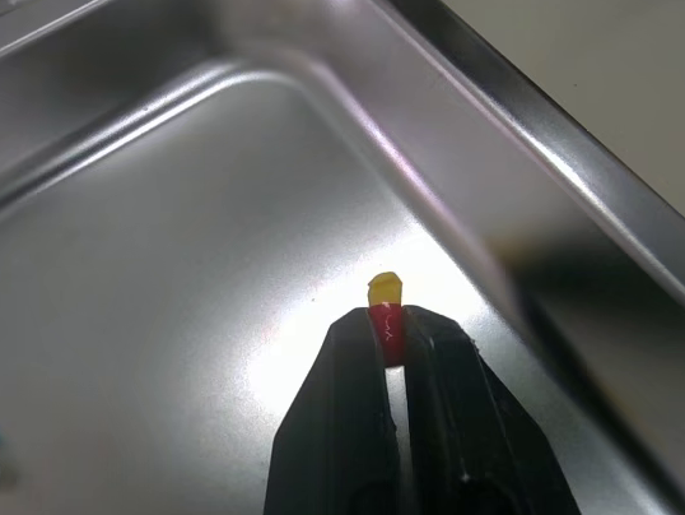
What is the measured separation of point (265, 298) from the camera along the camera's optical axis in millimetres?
109

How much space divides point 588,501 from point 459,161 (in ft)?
0.23

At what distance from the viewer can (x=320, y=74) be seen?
0.12 metres

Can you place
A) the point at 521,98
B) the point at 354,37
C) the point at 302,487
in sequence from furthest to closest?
the point at 354,37 → the point at 521,98 → the point at 302,487

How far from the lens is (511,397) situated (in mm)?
71

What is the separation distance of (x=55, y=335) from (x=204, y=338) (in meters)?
0.04

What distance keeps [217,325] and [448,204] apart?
56 mm

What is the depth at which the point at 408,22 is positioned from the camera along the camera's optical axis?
106 mm

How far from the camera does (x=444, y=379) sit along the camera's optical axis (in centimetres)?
7.2

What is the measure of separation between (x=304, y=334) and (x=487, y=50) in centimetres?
6.8

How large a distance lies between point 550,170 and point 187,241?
0.08 metres

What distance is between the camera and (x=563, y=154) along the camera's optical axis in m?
0.09

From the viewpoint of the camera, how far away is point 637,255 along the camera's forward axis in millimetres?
83

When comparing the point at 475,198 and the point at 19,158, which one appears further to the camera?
the point at 19,158

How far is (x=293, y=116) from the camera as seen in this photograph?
127 mm

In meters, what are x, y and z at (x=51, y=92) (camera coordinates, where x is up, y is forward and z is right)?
(0.040, 0.122, -0.070)

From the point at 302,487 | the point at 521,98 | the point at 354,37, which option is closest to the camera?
the point at 302,487

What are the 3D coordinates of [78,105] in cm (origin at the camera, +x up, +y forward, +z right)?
(3.8, 12.4, -6.5)

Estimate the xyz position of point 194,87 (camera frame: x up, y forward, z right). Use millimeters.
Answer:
(44, 131, -38)

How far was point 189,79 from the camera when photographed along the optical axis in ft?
0.43

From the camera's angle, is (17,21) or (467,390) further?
(17,21)

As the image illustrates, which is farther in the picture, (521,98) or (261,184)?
(261,184)

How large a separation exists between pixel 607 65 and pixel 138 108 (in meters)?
0.12
